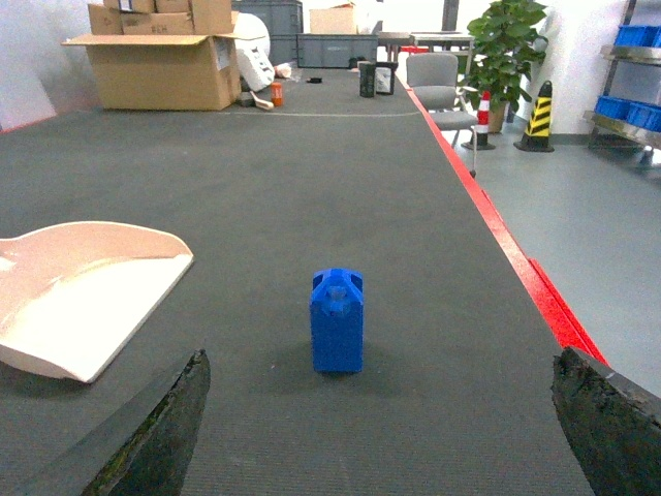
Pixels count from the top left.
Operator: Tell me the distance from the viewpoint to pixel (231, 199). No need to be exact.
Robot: About 30 in.
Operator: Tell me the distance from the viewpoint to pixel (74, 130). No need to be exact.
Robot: About 49 in.
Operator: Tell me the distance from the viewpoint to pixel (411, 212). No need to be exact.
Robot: About 28 in.
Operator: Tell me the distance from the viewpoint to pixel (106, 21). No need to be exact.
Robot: About 56 in.
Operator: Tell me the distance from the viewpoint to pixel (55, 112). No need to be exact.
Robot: About 58 in.
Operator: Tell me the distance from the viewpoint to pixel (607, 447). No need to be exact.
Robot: About 3 in.
